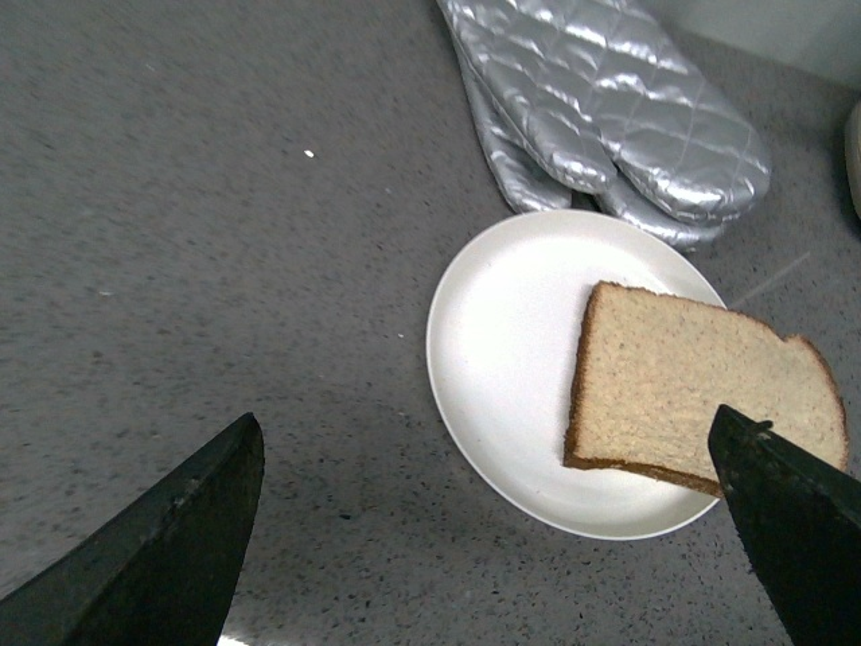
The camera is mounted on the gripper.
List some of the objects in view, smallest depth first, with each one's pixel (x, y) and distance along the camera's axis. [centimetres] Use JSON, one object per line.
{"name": "bread slice", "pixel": [654, 372], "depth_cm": 28.5}
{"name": "white plate", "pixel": [503, 329], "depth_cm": 30.3}
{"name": "silver oven mitt", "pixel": [595, 97], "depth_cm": 35.1}

